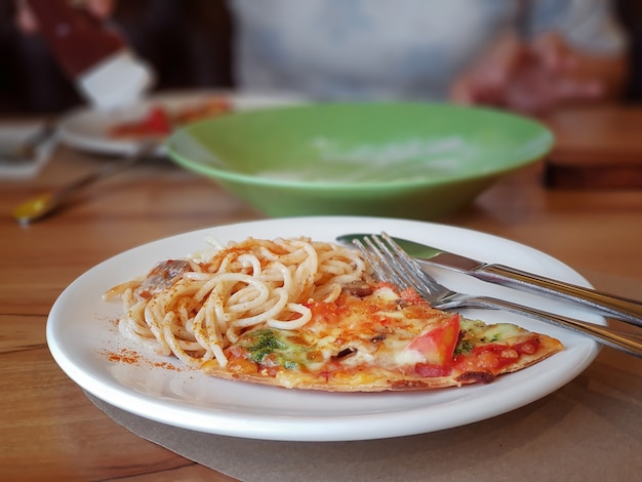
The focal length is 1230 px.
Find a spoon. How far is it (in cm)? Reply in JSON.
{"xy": [72, 188], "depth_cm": 85.5}
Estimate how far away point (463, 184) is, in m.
0.726
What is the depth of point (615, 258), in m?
0.709
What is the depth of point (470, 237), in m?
0.652
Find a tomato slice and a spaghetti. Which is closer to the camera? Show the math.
Tomato slice: at (438, 342), depth ≈ 51.5 cm
Spaghetti: at (233, 293), depth ≈ 60.0 cm
Compare the depths: 51.5 < 60.0
Answer: tomato slice
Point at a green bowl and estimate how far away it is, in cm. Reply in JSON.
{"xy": [360, 158], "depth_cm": 89.8}
